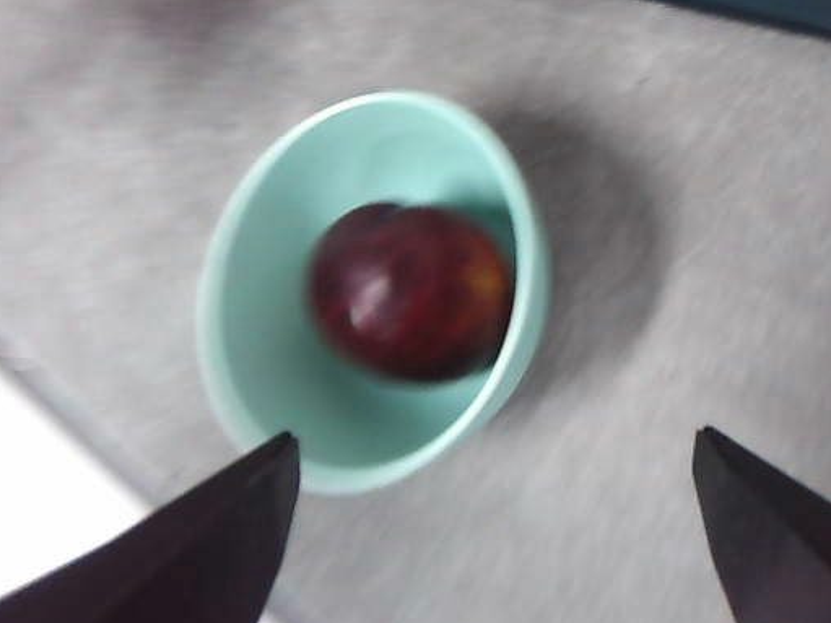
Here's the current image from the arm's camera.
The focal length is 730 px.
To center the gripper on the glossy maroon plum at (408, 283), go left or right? left
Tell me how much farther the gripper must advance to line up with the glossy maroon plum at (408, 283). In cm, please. 10
